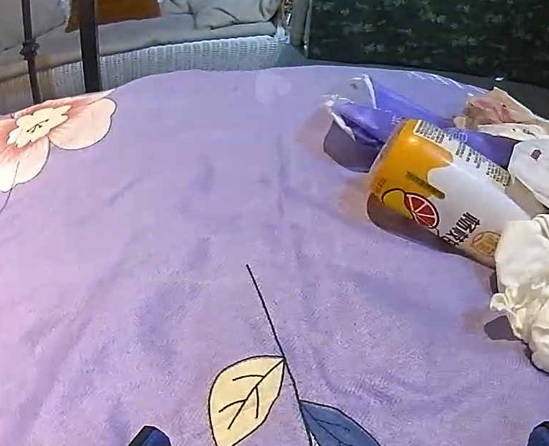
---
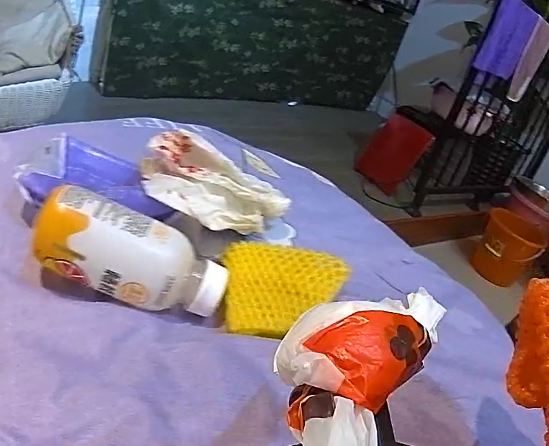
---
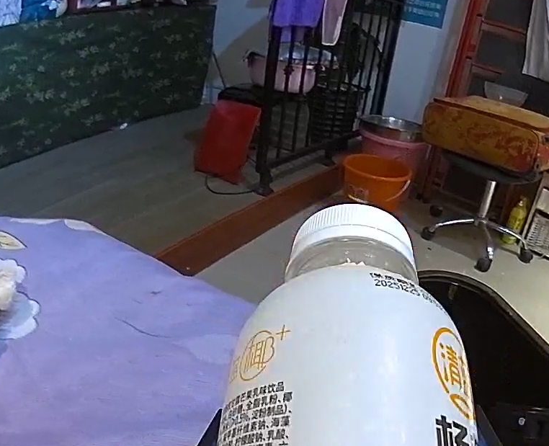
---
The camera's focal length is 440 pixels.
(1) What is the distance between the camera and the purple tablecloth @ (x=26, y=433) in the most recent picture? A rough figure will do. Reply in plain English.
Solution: The camera is 9 inches from the purple tablecloth @ (x=26, y=433) in the most recent picture.
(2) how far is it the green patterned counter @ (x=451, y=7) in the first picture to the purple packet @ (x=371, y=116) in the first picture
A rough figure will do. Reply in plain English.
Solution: Approximately 88 inches.
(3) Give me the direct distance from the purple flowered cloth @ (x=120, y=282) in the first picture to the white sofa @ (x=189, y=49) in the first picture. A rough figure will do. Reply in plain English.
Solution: ~45 inches
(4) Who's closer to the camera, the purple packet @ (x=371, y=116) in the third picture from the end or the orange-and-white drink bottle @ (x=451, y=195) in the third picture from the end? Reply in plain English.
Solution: The orange-and-white drink bottle, I think.
